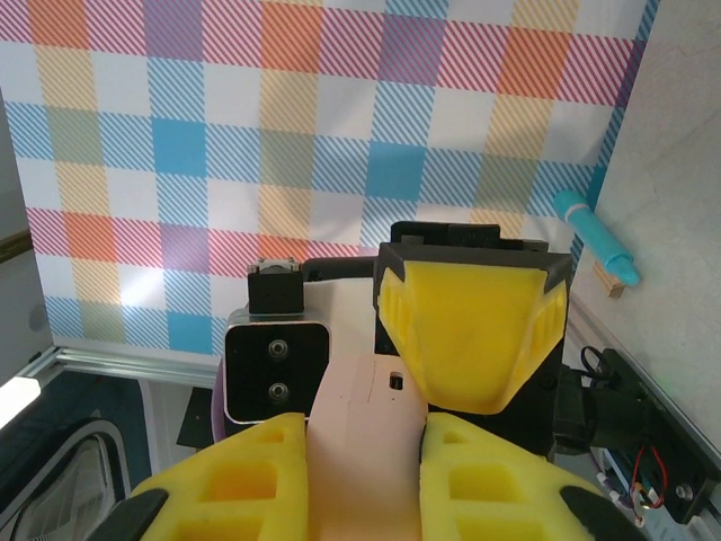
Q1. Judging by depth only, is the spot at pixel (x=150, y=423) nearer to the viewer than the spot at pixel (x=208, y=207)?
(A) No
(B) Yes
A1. A

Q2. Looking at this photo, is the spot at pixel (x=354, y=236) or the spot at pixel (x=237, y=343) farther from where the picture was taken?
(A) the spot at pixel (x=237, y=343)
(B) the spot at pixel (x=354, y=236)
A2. B

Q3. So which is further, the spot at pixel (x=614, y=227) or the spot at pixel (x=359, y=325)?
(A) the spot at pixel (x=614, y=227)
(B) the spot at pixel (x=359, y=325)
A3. A

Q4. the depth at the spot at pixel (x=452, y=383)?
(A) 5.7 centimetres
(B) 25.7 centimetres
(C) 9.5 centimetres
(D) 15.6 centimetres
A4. C

